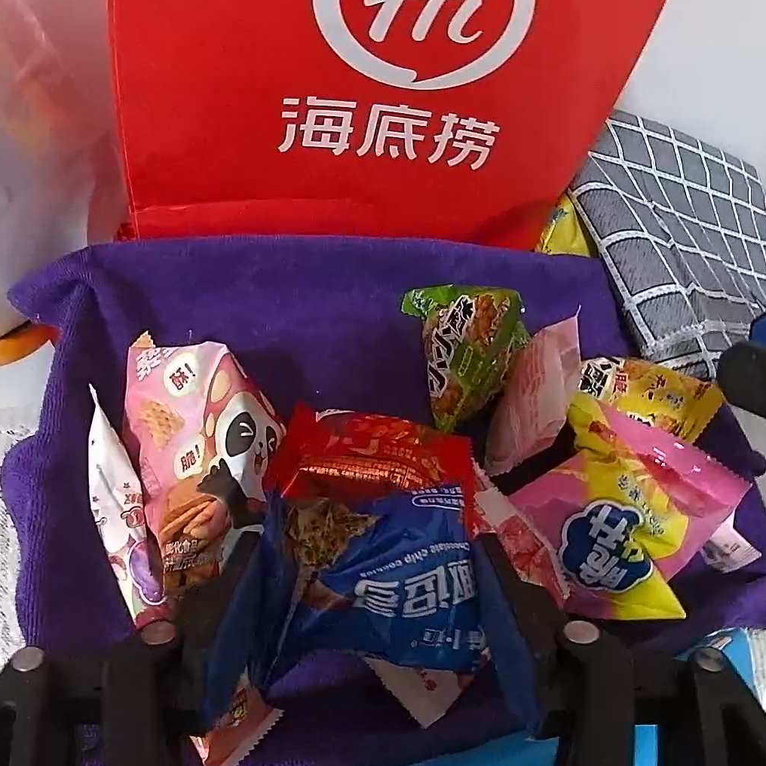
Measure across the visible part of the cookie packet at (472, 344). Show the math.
True span ≈ 5.2 cm
Edge pixels: (456, 285), (489, 401)
Span in pixels = √((489 − 456)² + (401 − 285)²) = 121 px
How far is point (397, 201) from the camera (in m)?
0.20
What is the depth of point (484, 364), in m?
0.18
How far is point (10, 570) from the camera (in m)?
0.13
